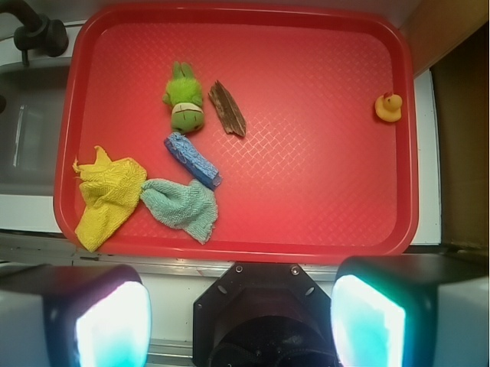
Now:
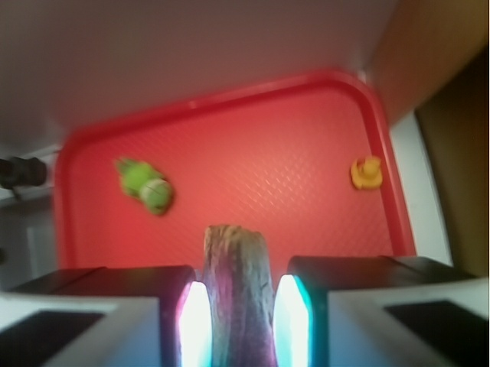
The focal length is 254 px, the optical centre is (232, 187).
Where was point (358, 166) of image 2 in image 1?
[385, 98]
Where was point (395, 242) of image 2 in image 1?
[399, 174]
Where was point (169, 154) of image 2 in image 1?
[207, 49]
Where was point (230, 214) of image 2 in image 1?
[257, 118]
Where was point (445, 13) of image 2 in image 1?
out of view
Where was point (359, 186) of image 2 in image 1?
[380, 117]
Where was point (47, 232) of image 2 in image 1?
[50, 105]
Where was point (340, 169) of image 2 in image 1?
[365, 100]
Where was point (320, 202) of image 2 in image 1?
[342, 126]
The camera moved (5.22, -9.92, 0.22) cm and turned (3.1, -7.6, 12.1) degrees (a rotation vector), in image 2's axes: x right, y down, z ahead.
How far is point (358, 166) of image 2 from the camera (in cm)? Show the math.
Same point in image 1: (385, 98)
Lens distortion: too large to triangulate
Depth by eye ≈ 25.0 cm
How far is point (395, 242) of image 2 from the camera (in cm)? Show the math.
Same point in image 1: (399, 174)
Lens distortion: too large to triangulate
Depth by eye ≈ 24.7 cm
